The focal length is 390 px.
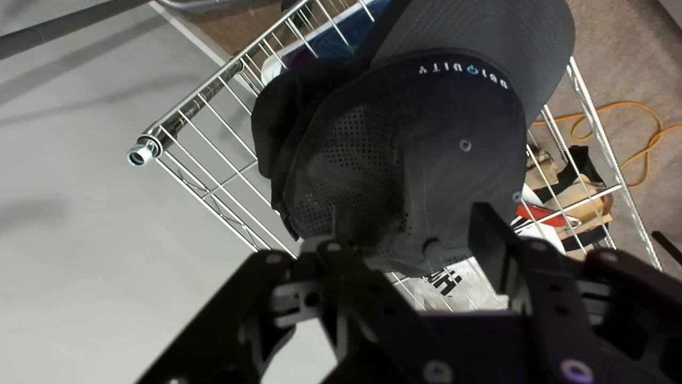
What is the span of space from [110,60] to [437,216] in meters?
0.982

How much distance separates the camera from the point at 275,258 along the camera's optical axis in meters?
0.116

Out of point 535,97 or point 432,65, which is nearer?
point 432,65

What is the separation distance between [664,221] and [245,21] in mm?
1749

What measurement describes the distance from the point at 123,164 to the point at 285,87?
1.941 feet

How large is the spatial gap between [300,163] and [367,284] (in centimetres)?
23.2

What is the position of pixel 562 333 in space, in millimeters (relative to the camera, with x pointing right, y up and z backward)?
(44, -28, -79)

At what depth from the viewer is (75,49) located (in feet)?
2.893

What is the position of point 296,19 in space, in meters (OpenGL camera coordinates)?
(-0.046, 0.171, -0.385)

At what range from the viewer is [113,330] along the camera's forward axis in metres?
0.591

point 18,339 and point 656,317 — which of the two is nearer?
point 656,317

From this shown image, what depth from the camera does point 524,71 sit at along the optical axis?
315 mm

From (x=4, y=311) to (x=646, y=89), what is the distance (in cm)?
171.1

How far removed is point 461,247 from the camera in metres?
0.269

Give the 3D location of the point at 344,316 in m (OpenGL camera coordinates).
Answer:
(0.000, -0.032, -0.101)

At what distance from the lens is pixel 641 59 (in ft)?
4.073

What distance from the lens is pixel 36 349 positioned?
51.4 centimetres

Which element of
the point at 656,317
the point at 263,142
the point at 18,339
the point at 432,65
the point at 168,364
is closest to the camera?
the point at 168,364

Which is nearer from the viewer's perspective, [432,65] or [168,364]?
[168,364]

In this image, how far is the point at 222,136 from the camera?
108.6 centimetres

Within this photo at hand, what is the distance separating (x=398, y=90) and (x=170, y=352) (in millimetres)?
235

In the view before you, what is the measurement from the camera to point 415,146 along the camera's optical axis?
0.256 metres

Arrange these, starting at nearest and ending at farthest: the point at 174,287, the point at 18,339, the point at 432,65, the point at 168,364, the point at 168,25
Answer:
the point at 168,364 < the point at 432,65 < the point at 18,339 < the point at 174,287 < the point at 168,25
